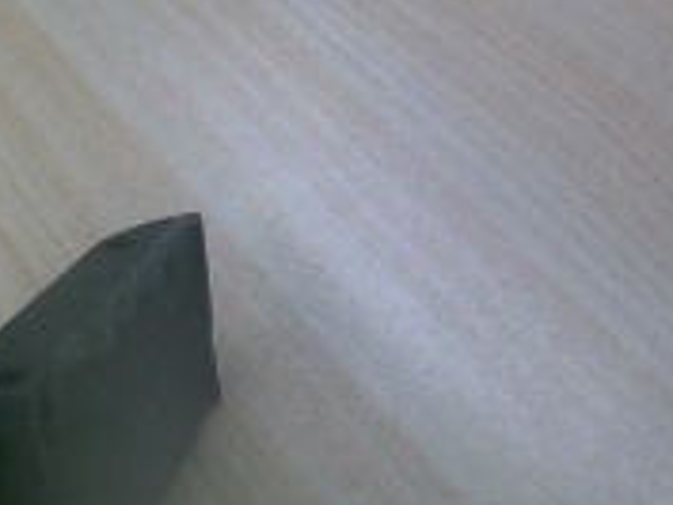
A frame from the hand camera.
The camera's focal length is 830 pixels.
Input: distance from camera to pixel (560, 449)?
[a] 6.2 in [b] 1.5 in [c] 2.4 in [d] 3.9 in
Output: [d]
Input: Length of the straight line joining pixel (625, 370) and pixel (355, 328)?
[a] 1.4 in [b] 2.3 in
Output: [a]
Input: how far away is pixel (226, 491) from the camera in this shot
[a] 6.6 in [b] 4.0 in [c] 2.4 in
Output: [b]
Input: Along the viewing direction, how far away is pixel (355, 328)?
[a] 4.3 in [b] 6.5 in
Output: [a]
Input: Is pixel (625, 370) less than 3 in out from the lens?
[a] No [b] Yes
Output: [a]
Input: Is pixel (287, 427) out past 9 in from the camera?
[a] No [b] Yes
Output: [a]
